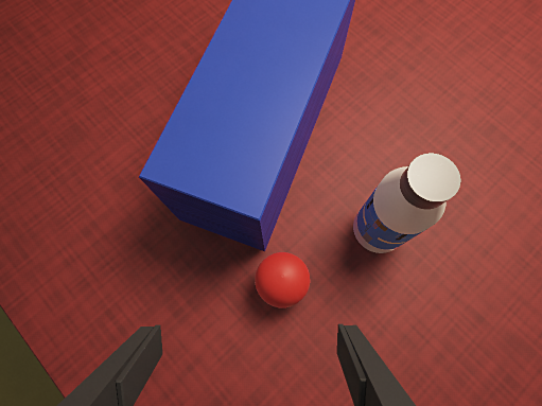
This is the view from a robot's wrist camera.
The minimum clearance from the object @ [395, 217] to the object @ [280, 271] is 5.4 centimetres.
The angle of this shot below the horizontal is 70°.
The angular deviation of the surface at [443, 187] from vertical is 90°.
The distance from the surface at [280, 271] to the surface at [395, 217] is 8.6 centimetres.
